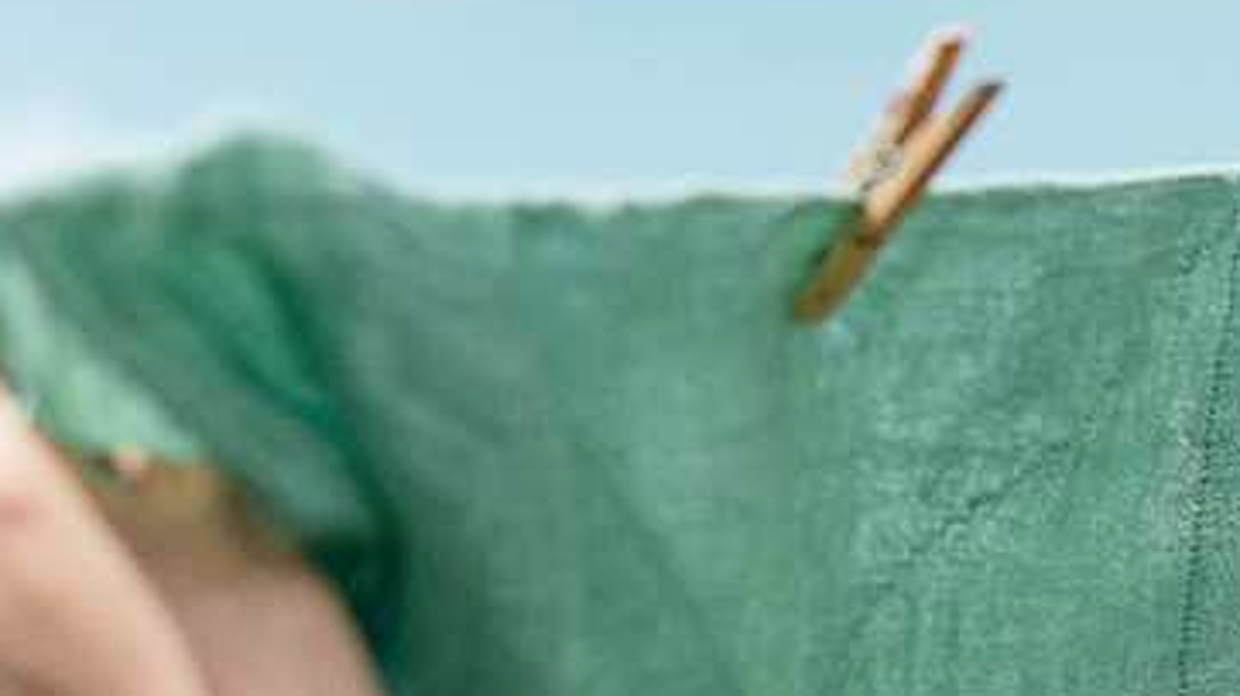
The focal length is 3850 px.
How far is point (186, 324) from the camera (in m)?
0.695
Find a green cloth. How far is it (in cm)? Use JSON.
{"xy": [950, 601], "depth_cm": 87.1}
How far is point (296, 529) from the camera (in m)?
0.681
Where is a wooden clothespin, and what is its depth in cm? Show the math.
Location: (892, 169)
Opposite edges: (803, 324), (964, 36)
Size in the image = √((964 − 803)² + (324 − 36)²) = 330 px
Physical size ≈ 6.8 cm
Distance from the camera = focal length × physical size / size in the image = 3850 × 6.8 / 330 = 79.3 cm
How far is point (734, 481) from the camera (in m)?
0.804
